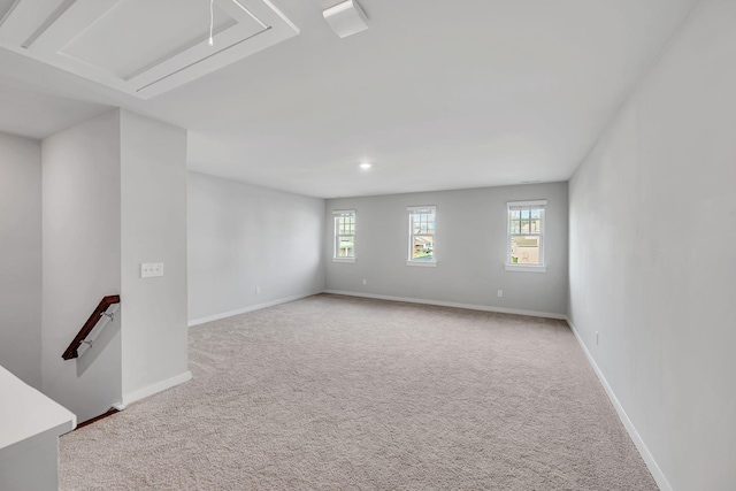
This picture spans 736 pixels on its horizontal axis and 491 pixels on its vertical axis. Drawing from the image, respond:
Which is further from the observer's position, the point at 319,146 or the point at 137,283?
the point at 319,146

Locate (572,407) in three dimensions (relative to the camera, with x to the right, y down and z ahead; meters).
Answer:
(1.67, 1.33, 2.48)

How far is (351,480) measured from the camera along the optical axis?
1.71 meters

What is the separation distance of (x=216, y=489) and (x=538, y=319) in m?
5.29

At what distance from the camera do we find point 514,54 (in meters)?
1.73

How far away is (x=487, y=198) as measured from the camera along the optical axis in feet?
19.5

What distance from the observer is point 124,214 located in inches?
97.4

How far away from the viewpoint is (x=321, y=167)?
14.5 ft

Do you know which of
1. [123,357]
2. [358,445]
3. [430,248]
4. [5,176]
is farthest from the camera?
[430,248]

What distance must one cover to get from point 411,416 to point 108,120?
3473 mm

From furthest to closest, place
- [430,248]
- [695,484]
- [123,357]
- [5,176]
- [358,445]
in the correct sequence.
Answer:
[430,248]
[5,176]
[123,357]
[358,445]
[695,484]

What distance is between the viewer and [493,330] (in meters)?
4.63

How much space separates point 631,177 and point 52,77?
4020 mm

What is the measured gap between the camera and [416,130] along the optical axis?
2.93 m

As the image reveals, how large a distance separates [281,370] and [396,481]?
1.80 meters

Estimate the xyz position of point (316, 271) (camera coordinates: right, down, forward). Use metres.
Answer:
(-1.28, 0.66, 7.58)

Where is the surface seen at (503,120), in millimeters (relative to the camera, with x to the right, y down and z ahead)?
(1194, -1108, 2674)

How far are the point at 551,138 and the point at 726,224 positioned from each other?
226 centimetres

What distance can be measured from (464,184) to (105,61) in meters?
5.17

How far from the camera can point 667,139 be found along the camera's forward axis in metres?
1.66

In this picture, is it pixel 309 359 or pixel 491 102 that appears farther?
pixel 309 359

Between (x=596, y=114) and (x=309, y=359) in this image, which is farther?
(x=309, y=359)

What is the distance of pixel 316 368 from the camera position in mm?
3223
